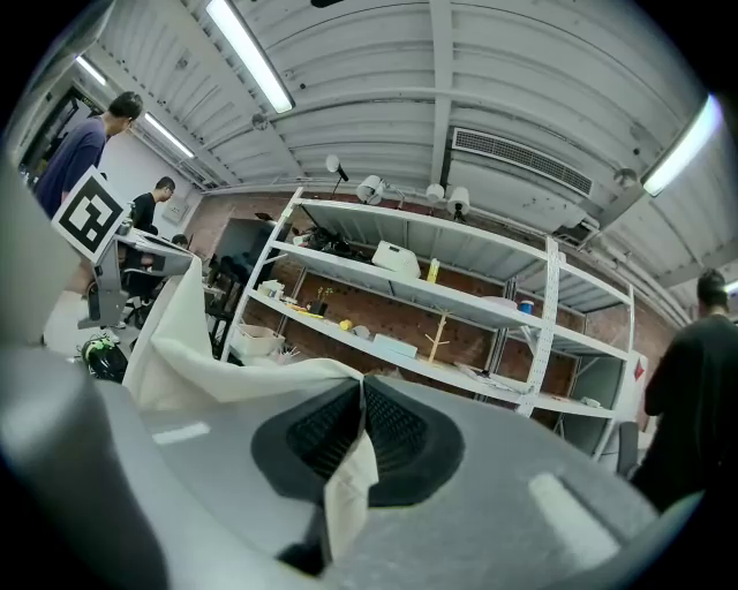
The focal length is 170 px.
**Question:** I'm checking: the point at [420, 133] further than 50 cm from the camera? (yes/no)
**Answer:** Yes.

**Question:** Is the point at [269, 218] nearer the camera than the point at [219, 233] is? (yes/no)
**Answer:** Yes.

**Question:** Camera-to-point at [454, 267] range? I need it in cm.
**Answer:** 145

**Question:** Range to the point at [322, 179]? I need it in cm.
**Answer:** 200

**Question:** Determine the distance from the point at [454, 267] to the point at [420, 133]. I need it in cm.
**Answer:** 131

